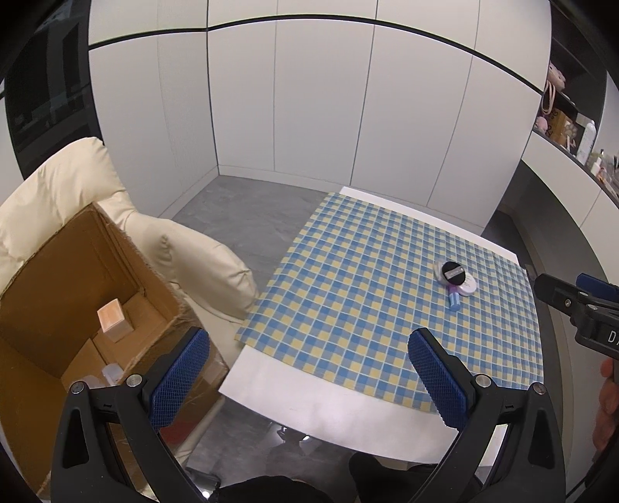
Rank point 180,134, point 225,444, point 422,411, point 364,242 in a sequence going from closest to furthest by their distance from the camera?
point 422,411
point 364,242
point 225,444
point 180,134

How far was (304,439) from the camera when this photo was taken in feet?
1.845

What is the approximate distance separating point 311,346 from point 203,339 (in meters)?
0.238

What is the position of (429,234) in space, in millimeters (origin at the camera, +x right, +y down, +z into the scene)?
(280, -62, 494)

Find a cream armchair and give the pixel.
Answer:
(70, 186)

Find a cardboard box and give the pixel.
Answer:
(77, 279)

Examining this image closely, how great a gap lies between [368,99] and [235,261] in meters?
1.048

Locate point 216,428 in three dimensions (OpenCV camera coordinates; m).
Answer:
(-0.279, 0.512, 0.558)

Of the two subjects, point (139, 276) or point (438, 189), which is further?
point (438, 189)

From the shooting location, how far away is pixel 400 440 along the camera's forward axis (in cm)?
22.6

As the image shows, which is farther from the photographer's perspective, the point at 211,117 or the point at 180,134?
the point at 211,117

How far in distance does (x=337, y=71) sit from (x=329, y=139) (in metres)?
0.384

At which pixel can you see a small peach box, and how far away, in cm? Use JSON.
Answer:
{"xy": [112, 319], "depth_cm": 28.8}

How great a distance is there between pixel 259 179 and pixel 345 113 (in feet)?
2.292

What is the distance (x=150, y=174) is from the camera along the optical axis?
0.916 m

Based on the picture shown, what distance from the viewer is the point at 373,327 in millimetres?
338

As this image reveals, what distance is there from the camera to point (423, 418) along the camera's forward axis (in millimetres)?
244

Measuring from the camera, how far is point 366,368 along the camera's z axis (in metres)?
0.295

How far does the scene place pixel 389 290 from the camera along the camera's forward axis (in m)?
0.387

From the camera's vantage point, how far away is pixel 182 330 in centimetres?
15.9
